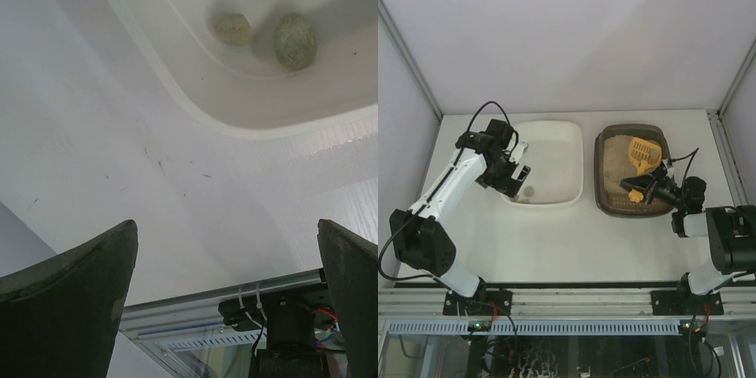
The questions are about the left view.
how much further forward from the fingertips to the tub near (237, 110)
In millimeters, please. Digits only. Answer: 88
